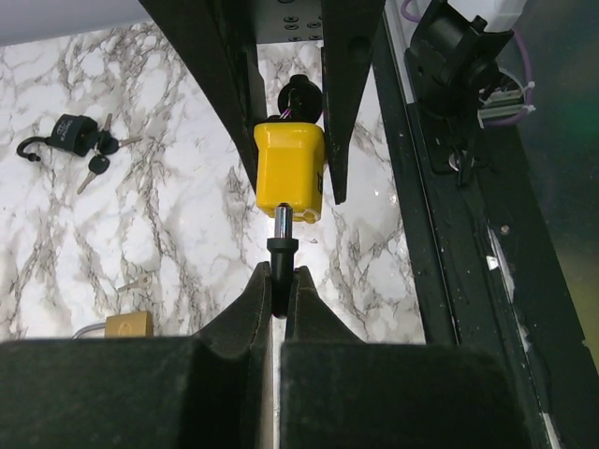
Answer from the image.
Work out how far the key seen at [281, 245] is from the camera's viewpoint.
13.9 cm.

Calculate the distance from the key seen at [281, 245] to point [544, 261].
38.5 cm.

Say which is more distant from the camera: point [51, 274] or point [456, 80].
Point [51, 274].

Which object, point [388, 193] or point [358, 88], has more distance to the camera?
Point [388, 193].

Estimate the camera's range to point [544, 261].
40.4 cm.

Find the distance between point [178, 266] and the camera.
45.3 cm.

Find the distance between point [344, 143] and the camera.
15.3 cm.

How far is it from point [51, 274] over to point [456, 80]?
53.6 cm.

